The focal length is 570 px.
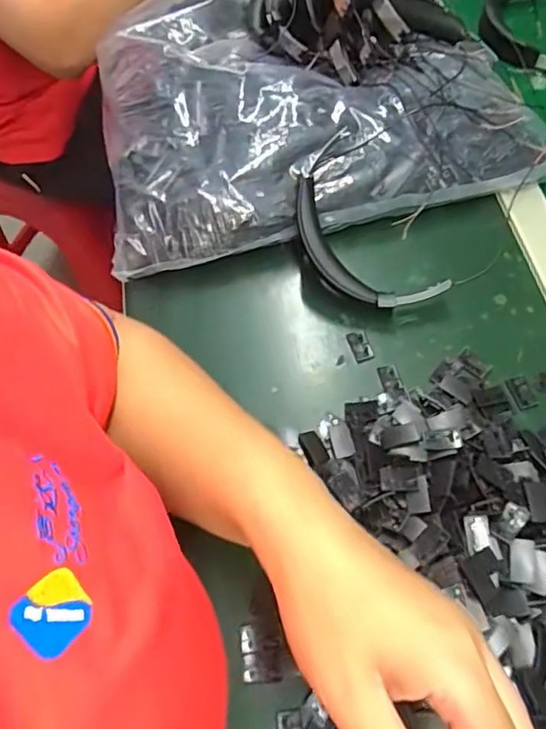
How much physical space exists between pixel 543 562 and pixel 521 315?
194 mm

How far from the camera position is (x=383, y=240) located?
1.668 feet

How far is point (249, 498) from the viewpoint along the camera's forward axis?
0.262m

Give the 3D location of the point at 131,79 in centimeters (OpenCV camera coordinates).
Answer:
(-12.7, -25.6, 51.1)

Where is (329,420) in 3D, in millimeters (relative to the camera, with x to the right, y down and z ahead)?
(42, 42, 427)

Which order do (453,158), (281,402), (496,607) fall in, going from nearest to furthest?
(496,607), (281,402), (453,158)

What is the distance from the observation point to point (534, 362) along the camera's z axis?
436 mm

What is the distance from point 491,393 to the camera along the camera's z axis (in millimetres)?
425

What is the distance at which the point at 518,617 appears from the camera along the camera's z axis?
354 mm

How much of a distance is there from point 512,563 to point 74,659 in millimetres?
269

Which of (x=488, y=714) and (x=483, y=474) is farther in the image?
(x=483, y=474)

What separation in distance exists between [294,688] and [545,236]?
0.403m

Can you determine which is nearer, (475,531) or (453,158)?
(475,531)

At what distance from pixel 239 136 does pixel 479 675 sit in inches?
15.97

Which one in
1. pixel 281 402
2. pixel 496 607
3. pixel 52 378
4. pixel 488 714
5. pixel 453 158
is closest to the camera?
pixel 488 714

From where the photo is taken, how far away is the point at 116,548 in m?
0.237

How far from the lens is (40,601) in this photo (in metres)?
0.197

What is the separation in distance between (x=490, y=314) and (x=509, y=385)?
0.218ft

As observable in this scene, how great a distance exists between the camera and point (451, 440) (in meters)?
0.394

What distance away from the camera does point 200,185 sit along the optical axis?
0.456 m

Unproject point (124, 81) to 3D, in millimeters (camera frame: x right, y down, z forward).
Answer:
(-133, -255, 512)

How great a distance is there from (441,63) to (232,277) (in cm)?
29.0

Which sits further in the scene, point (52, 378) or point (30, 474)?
point (52, 378)
